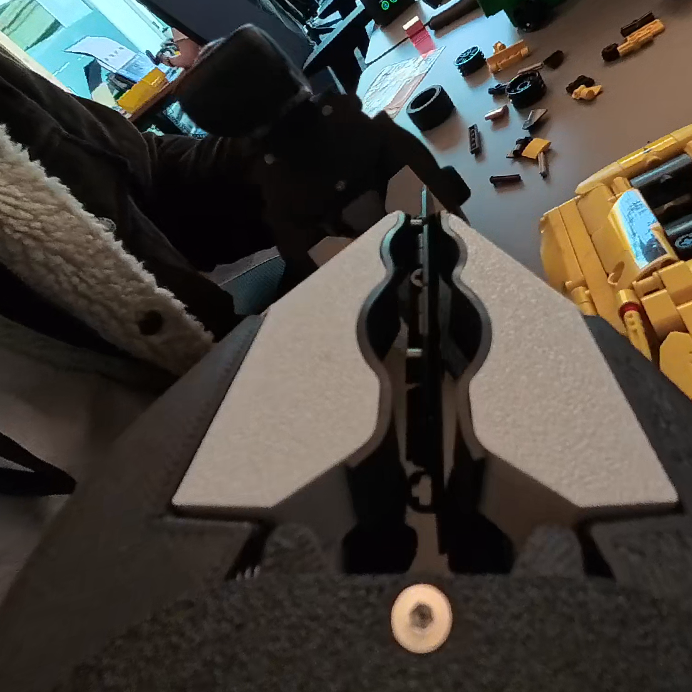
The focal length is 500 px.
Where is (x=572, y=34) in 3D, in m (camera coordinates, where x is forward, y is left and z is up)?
(0.383, -0.200, 0.277)

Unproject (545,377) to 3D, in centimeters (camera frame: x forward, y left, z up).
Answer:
(7.9, -3.3, -0.5)

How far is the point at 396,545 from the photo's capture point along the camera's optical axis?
23.5 cm

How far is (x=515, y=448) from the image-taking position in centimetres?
7.1

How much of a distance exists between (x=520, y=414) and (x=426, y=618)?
1.22 inches

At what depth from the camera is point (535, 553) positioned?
5.9 centimetres

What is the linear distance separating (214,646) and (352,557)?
18.8cm

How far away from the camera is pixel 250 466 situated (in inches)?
2.94

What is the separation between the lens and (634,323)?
13.8 cm

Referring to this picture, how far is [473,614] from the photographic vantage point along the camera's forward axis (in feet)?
0.175

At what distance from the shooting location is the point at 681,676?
4.6 cm

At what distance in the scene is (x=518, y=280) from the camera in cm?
9.9

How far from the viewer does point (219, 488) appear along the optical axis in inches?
2.87

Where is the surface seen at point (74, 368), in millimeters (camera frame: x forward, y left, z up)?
(342, 157, -8)
